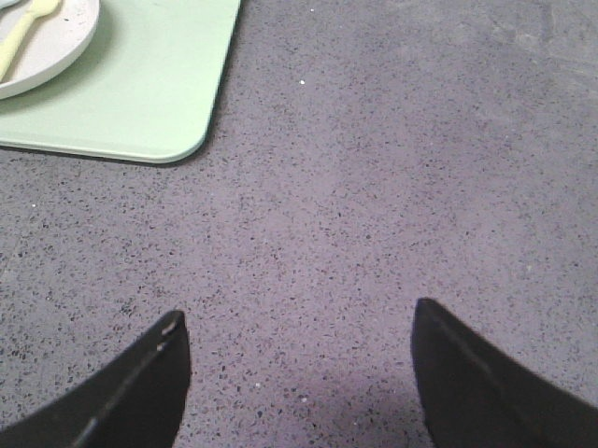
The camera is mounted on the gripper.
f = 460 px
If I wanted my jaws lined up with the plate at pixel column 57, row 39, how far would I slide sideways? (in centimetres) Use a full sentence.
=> Centering the tool tip on the plate at pixel column 57, row 39 calls for a sideways translation of 21.9 cm left.
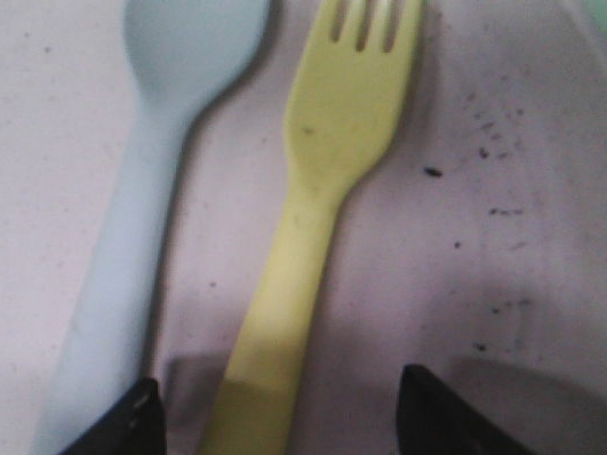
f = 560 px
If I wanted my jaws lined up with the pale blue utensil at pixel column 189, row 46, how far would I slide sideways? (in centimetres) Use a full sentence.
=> Centering the tool tip on the pale blue utensil at pixel column 189, row 46 calls for a sideways translation of 2.3 cm left.
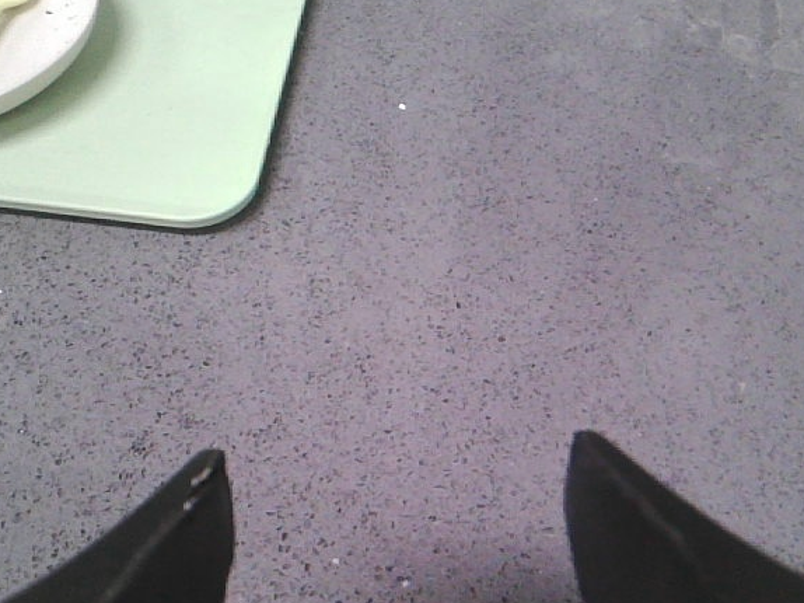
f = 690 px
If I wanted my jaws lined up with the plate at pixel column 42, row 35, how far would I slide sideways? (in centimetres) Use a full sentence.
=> Centering the tool tip on the plate at pixel column 42, row 35 calls for a sideways translation of 21.6 cm left.
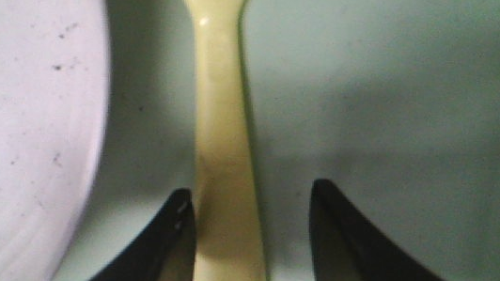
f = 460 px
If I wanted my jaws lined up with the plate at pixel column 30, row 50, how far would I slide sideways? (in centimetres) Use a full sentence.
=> Centering the tool tip on the plate at pixel column 30, row 50 calls for a sideways translation of 6.5 cm left.
